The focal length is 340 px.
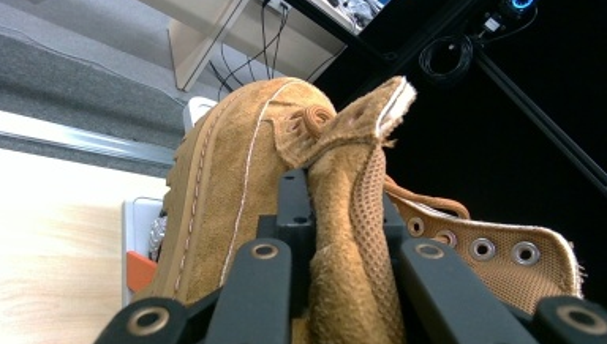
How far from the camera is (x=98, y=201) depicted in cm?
38.1

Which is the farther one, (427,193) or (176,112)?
(176,112)

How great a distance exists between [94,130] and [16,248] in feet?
3.504

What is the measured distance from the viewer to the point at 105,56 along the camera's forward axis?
58.56 inches

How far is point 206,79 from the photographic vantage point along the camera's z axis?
6.218 ft

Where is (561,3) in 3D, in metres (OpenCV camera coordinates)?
(0.716, -0.467, 0.958)

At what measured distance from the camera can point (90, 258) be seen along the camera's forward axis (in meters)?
0.339

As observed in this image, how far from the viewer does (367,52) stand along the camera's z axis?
1208mm

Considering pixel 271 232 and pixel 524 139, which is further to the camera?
pixel 524 139

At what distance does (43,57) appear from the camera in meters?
1.263

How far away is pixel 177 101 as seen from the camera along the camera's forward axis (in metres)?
1.622

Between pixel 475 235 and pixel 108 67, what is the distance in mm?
1665

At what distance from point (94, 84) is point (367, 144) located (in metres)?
1.553

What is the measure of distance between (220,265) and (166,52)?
1948 mm

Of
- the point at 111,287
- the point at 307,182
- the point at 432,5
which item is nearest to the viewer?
the point at 307,182

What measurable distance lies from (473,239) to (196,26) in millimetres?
1574

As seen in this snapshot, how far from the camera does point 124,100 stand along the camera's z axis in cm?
140.0

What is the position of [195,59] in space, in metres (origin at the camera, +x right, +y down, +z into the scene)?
(-0.521, -0.543, 1.635)

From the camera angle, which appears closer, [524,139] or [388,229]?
[388,229]

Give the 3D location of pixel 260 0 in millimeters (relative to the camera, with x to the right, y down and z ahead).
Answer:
(-182, -716, 1423)

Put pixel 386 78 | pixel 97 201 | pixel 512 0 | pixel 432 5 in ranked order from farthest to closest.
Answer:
pixel 386 78
pixel 432 5
pixel 512 0
pixel 97 201

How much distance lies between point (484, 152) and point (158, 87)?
1392 mm

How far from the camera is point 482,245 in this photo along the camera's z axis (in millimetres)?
152
